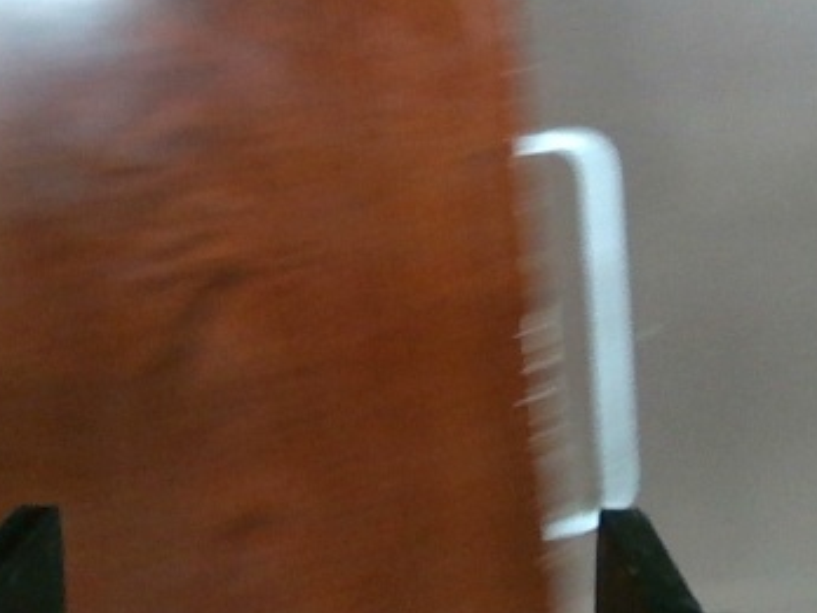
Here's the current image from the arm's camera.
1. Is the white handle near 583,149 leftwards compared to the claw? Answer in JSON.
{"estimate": false}
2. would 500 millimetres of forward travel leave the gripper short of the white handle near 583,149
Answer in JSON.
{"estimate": false}
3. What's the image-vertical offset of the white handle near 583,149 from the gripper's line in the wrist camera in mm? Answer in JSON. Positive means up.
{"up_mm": 67}
